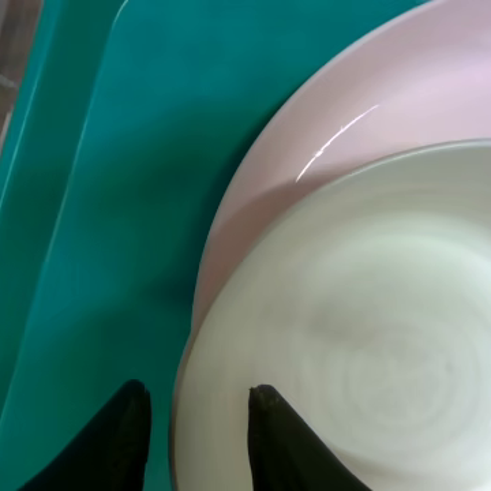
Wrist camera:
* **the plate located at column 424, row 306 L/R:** right
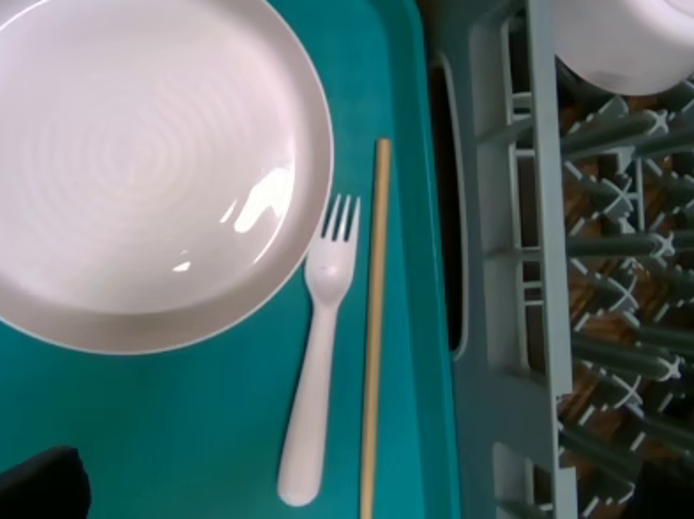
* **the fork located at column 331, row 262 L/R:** left
